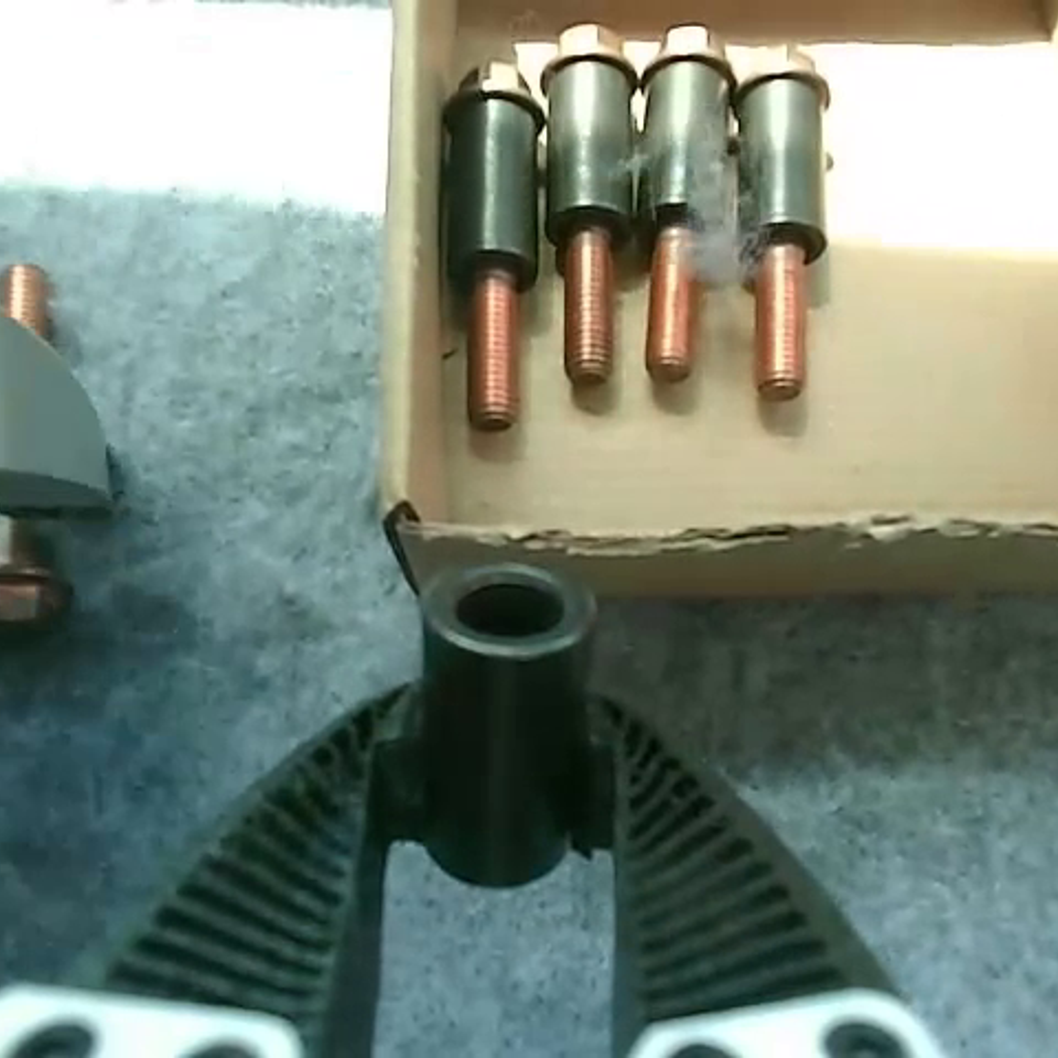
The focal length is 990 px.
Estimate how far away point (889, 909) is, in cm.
17.1
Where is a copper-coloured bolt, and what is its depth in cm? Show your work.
Position in the image: (492, 395)
Opposite edges: (493, 270), (493, 430)
Size in the image = 430 - 270 = 160 px
True size: about 3.1 cm
Distance = focal length * true size / size in the image = 990 * 3.1 / 160 = 19.2 cm
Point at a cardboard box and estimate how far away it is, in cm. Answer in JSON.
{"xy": [1010, 424], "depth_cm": 19.9}
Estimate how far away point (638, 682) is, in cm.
18.0
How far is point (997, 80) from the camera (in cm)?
22.5
